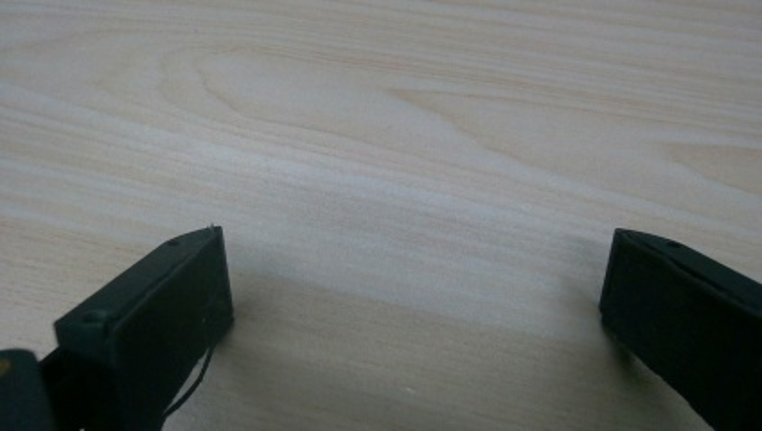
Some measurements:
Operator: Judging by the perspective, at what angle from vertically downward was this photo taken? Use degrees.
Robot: 27
